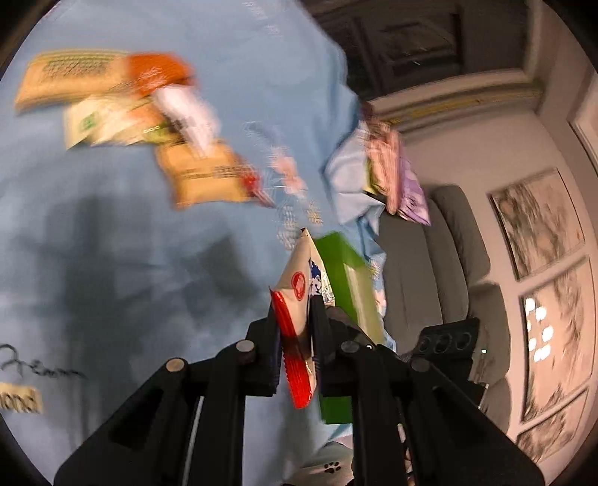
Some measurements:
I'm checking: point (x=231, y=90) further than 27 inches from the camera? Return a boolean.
false
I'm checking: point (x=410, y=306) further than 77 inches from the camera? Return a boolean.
false
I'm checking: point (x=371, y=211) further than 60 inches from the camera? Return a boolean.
false
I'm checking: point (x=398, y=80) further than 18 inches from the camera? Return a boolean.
true
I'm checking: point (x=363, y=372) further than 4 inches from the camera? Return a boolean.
false
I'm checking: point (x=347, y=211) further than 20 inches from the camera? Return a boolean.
true
